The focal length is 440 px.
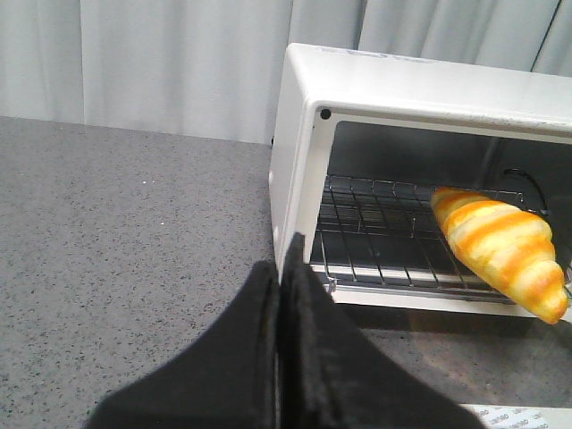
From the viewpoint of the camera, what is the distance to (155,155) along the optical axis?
65.3cm

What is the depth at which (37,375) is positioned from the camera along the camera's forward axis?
0.314m

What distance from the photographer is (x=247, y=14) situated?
667 millimetres

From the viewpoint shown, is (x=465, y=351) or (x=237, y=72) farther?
(x=237, y=72)

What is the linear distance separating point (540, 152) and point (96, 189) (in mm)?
522

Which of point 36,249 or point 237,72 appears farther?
point 237,72

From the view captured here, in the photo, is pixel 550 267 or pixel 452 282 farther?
pixel 452 282

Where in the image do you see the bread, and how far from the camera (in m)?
[500,249], 0.349 m

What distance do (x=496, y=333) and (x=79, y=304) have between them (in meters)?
0.376

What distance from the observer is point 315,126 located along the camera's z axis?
32.5 centimetres

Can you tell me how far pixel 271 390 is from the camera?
2.82 inches

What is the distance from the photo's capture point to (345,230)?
0.471 meters

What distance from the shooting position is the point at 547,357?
15.55 inches

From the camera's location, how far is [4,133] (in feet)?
2.126

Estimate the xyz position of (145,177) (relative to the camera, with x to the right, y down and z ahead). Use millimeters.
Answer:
(-190, -23, 590)

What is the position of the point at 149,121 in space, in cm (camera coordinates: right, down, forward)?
(-22.5, -11.9, 72.2)

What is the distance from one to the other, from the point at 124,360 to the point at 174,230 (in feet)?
0.593

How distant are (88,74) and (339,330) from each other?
704mm
